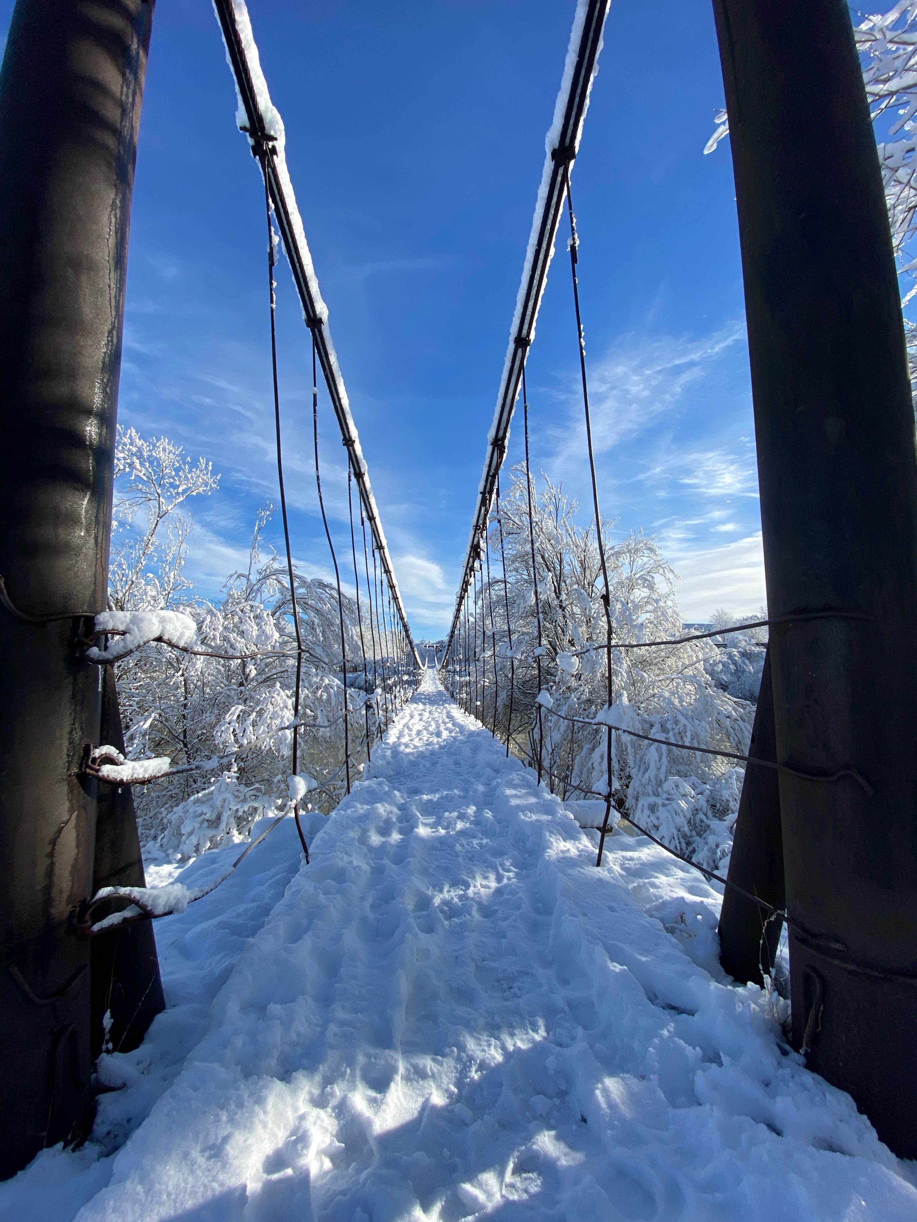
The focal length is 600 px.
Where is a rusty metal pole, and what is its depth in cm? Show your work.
Location: (756, 857)
Edge pixels: (746, 981), (768, 646)
Size in the image = √((768 − 746)² + (981 − 646)²) = 336 px
Actual size ≈ 90.8 cm
Depth = focal length × actual size ÷ size in the image = 600 × 90.8 ÷ 336 = 162.1 cm
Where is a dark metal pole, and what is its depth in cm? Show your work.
Location: (120, 945)
Edge pixels: (109, 666), (127, 1051)
Size in the image = √((127 − 109)² + (1051 − 666)²) = 385 px
Actual size ≈ 94.8 cm
Depth = focal length × actual size ÷ size in the image = 600 × 94.8 ÷ 385 = 147.7 cm
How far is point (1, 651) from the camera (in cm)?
120.1
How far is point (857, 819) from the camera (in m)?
1.231
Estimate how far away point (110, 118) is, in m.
1.453
